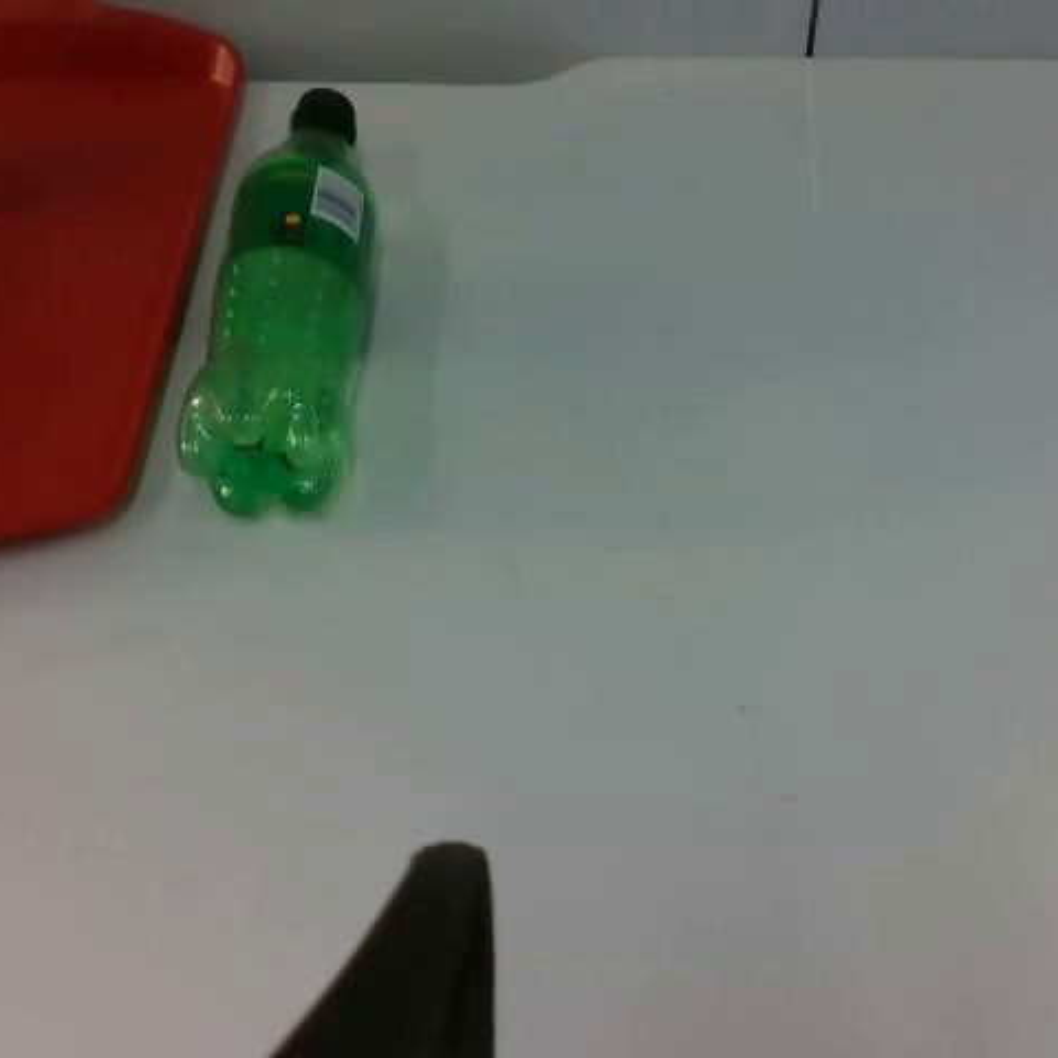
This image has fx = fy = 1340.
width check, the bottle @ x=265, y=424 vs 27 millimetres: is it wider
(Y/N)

Y.

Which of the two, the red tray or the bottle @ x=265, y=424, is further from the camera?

The red tray.

